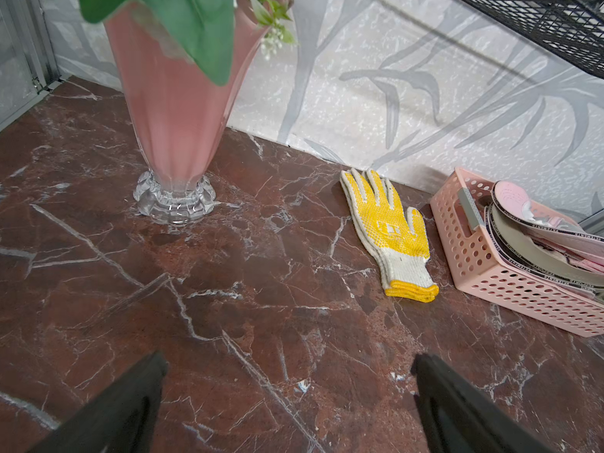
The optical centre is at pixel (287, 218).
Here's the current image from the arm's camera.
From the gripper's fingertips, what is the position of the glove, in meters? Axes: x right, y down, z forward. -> (0.165, -0.024, 0.310)
